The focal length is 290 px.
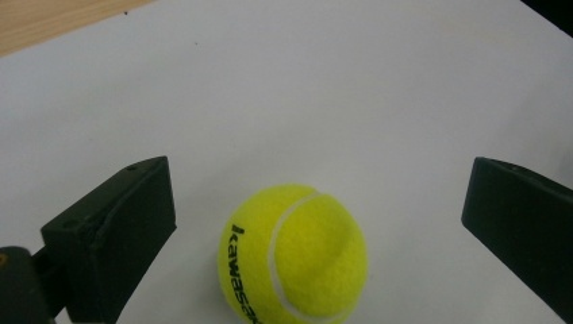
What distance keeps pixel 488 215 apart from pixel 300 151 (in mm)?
127

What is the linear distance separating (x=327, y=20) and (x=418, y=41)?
0.296 ft

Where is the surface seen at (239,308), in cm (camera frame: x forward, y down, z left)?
(11.7, 5.9, 1.9)

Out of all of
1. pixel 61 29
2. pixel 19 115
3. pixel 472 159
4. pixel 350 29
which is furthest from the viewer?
pixel 350 29

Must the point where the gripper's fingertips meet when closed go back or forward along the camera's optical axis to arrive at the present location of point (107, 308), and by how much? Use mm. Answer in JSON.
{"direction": "back", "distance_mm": 50}

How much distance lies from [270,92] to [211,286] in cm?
13.5

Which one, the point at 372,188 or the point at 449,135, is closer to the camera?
the point at 372,188

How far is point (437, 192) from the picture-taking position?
21.1 centimetres

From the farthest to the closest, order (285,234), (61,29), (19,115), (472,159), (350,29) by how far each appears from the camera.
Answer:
(350,29)
(472,159)
(61,29)
(19,115)
(285,234)

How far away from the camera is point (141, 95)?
0.631ft

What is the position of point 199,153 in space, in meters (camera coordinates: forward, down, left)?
(0.184, -0.006, 0.055)

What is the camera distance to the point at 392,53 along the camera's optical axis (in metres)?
0.262

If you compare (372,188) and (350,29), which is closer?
(372,188)

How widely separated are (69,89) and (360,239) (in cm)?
19.5

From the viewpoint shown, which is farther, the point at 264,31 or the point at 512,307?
the point at 264,31

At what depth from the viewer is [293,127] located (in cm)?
20.7

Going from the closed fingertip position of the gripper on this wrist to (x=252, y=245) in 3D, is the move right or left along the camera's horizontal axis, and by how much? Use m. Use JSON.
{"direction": "left", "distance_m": 0.023}

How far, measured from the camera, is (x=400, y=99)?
0.241m

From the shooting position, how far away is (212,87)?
20.7cm

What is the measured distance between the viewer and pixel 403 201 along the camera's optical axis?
0.202 metres

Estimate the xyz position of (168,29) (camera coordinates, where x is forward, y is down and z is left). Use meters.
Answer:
(0.220, -0.100, 0.089)

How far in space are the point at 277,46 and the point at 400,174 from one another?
13.8cm

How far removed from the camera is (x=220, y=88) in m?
0.208

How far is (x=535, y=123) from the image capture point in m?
0.265

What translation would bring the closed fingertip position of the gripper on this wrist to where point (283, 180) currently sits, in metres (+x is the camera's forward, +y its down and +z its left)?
(0.078, 0.010, 0.012)

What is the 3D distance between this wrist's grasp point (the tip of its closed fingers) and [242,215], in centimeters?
3.6

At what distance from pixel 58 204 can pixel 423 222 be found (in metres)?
0.220
